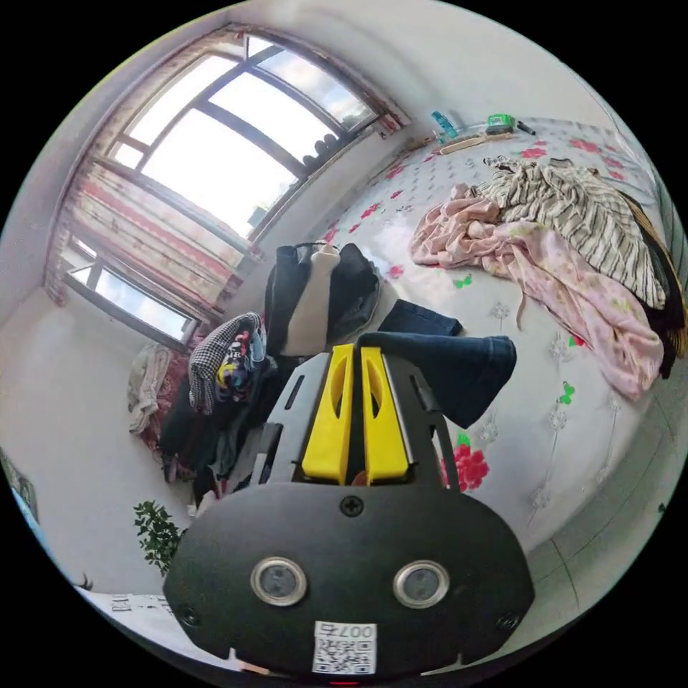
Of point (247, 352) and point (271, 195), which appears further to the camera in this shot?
point (271, 195)

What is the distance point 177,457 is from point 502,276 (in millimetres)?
1396

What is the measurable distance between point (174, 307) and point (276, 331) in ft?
5.50

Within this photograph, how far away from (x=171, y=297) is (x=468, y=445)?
2.17 meters

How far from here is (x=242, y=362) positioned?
0.64 metres

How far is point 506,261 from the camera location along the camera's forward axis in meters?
0.34

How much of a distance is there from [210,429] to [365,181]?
2124 mm

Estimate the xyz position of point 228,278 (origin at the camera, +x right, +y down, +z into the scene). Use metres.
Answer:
(-1.009, -0.617, 1.497)

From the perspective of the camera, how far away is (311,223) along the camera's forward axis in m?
1.50

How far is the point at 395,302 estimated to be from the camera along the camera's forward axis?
1.794 feet

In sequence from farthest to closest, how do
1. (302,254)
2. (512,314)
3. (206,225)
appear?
1. (206,225)
2. (302,254)
3. (512,314)

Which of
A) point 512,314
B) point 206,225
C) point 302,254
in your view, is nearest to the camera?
point 512,314

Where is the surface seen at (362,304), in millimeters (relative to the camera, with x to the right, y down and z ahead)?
(55, -143, 623)

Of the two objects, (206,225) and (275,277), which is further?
(206,225)

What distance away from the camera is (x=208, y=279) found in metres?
1.44

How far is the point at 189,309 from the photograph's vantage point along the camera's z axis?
58.89 inches

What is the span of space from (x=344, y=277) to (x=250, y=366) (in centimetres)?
44.3

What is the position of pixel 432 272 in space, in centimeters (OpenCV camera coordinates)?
(25.3, -22.3, 52.3)

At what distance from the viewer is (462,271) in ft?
1.47

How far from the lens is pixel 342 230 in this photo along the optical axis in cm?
119.2

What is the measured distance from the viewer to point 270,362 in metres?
0.70

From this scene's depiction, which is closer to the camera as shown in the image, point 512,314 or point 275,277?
point 512,314

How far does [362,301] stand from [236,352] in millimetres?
470
